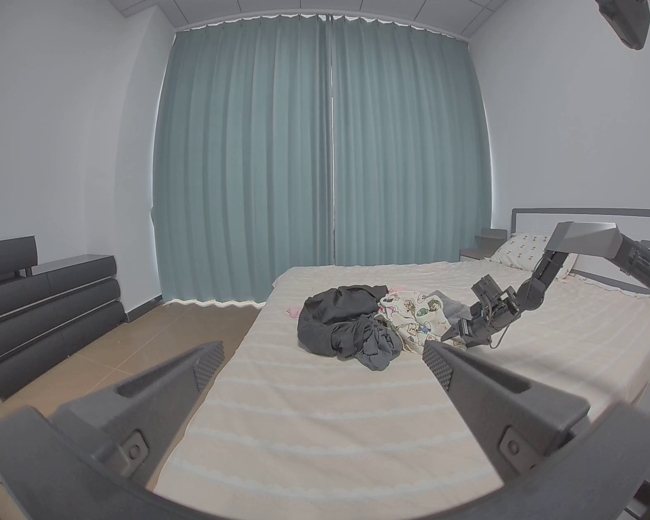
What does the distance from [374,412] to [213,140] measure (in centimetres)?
207.9

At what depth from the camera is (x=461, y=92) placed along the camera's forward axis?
1556 millimetres

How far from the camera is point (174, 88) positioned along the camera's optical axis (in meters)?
1.372

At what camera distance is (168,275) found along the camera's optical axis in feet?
5.799

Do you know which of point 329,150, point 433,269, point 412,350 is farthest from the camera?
point 329,150

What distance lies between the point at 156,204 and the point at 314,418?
2116 mm

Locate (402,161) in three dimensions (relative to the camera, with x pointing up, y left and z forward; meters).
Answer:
(0.865, -0.695, 1.703)

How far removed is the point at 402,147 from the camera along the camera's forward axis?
1.675 meters

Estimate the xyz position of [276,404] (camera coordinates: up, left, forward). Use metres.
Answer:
(-0.290, 0.095, 0.378)

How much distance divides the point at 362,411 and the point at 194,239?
6.291ft

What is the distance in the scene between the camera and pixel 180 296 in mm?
1846

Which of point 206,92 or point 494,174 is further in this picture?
point 494,174

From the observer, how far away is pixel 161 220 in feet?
5.362

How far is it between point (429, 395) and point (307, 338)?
1.078ft

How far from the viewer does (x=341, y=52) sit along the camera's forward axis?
1.425 meters

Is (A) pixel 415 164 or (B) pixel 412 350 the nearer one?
(B) pixel 412 350

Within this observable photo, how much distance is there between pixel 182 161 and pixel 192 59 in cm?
110.2

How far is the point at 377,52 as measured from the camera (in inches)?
56.86

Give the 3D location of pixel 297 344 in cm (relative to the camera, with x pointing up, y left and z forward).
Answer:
(-24.6, 7.9, 59.8)

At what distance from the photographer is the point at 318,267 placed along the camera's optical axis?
1.539m

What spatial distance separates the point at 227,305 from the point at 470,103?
10.469ft

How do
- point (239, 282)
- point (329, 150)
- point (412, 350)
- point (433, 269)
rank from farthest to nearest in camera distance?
point (239, 282)
point (329, 150)
point (433, 269)
point (412, 350)
